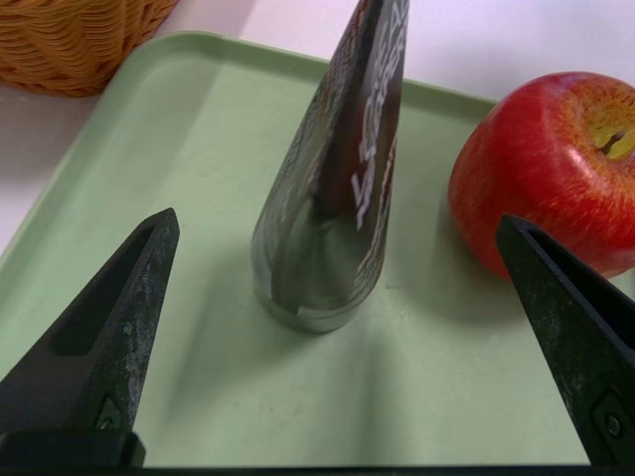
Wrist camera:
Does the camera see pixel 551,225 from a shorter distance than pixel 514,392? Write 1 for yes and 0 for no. 1
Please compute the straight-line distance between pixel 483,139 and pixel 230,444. 5.6 inches.
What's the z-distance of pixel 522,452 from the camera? 6.3 inches.
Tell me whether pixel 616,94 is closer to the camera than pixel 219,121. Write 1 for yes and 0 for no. 1
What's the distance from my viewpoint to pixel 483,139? 6.0 inches.
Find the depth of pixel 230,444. 6.0 inches.
